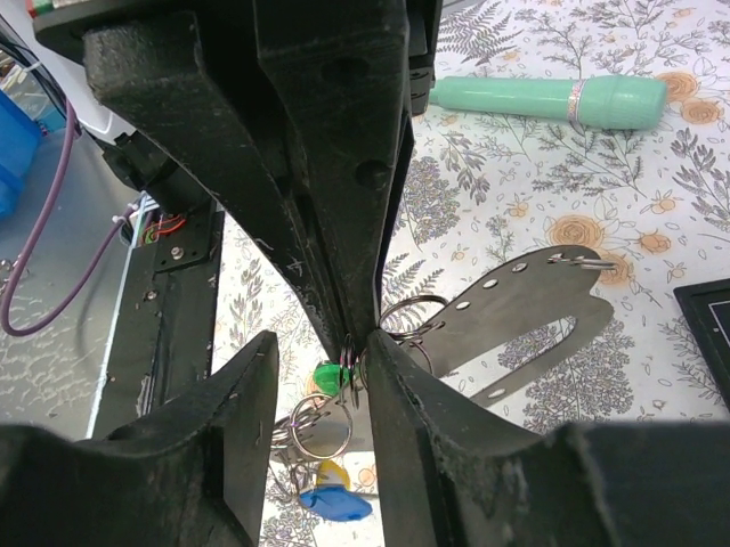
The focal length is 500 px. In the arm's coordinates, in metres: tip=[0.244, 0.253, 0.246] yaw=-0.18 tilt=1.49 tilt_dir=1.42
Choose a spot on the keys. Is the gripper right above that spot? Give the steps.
Keys: pixel (329, 377)
Where the gripper would land: (321, 339)
Error right in the image: about -0.007 m
Error up in the image: about 0.000 m
Image right, in the arm's axes = (cos(yaw), sin(yaw)) = (cos(-0.18), sin(-0.18)) = (0.984, -0.179)
Image up, in the arm's axes = (-sin(yaw), cos(yaw)) = (0.179, 0.984)
Move = error right * image right + error up * image up = -0.007 * (0.984, -0.179) + 0.000 * (0.179, 0.984) = (-0.007, 0.001) m
New position = tip + move = (0.244, 0.253) + (-0.007, 0.001) = (0.237, 0.254) m
Length of the move = sqrt((-0.007)^2 + 0.001^2) = 0.007 m
Lined up (within 0.02 m)? 0.007 < 0.02, so yes
